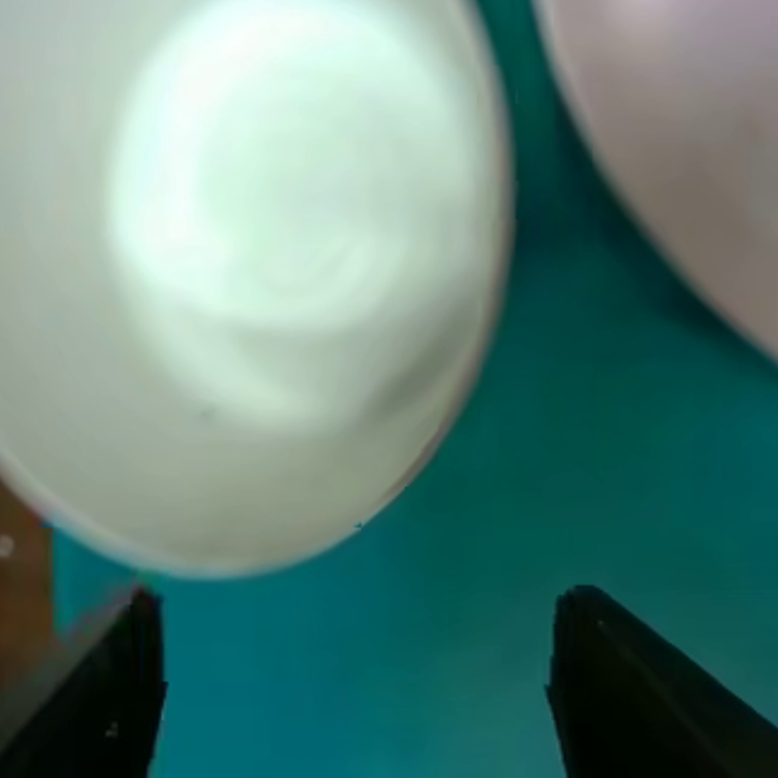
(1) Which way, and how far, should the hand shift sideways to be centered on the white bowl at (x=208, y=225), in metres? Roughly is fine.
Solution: Just about 0.03m to the left.
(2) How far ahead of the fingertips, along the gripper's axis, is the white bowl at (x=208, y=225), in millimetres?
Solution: The white bowl at (x=208, y=225) is 97mm ahead.
